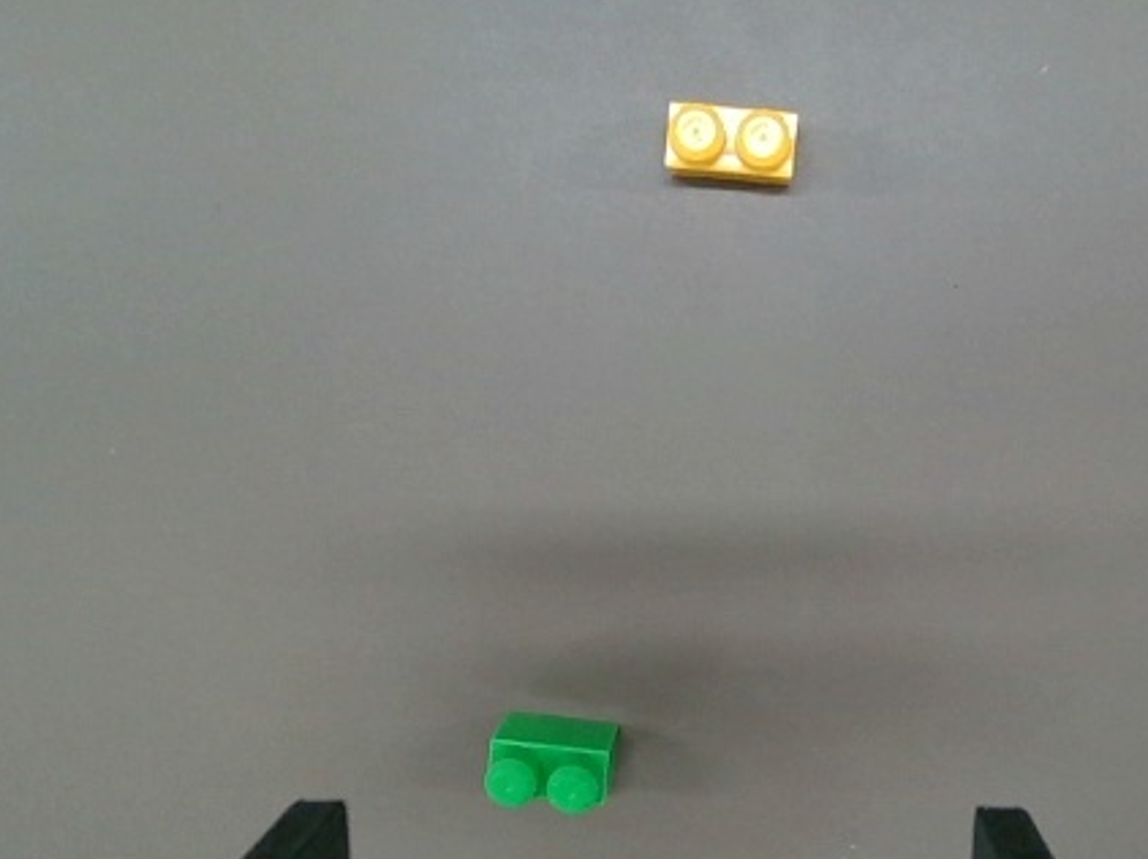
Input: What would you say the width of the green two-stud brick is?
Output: About 6.3 cm.
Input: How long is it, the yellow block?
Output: I'd put the yellow block at 6.1 cm.
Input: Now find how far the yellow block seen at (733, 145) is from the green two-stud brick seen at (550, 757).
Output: Estimated: 32.2 cm.
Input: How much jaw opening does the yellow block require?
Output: Around 3.3 cm, I'd say.
